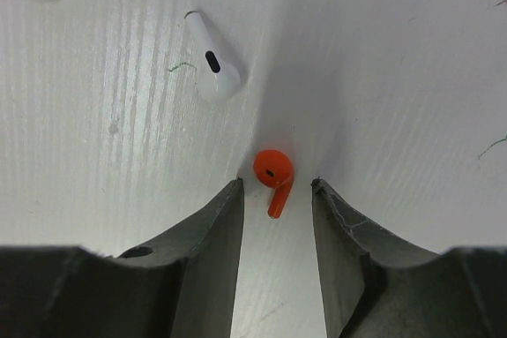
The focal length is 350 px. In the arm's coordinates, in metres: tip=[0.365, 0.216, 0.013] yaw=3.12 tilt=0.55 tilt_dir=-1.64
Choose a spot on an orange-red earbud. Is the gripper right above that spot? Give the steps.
Orange-red earbud: pixel (273, 168)
Where the gripper would land: (277, 185)
Error right in the image ≈ -0.002 m
Error up in the image ≈ 0.009 m
Image right, in the arm's axes = (cos(yaw), sin(yaw)) = (cos(3.12), sin(3.12)) = (-1.000, 0.022)
Image up, in the arm's axes = (-sin(yaw), cos(yaw)) = (-0.022, -1.000)
Move = error right × image right + error up × image up = -0.002 × (-1.000, 0.022) + 0.009 × (-0.022, -1.000) = (0.002, -0.009) m
Goal = tip + move = (0.365, 0.216) + (0.002, -0.009) = (0.367, 0.207) m
Distance to move = √(0.002² + (-0.009)²) = 0.009 m
Lined up (within 0.02 m)? 0.009 < 0.02, so yes
